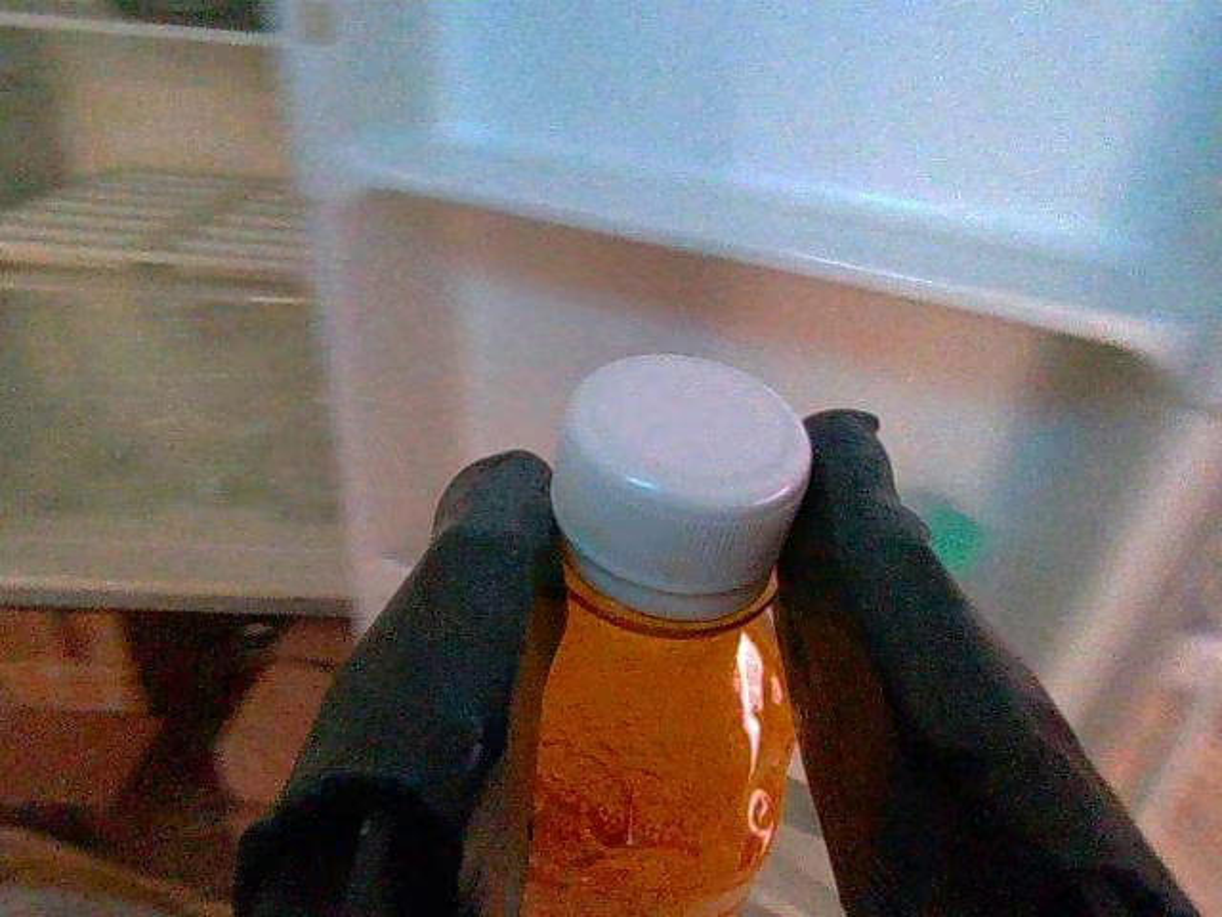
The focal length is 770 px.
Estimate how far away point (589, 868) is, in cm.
10.5
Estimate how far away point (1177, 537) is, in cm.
23.3
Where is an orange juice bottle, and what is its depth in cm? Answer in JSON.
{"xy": [659, 728], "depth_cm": 9.6}
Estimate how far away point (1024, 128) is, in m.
0.24
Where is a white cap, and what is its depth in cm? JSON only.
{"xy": [680, 467], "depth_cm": 7.8}
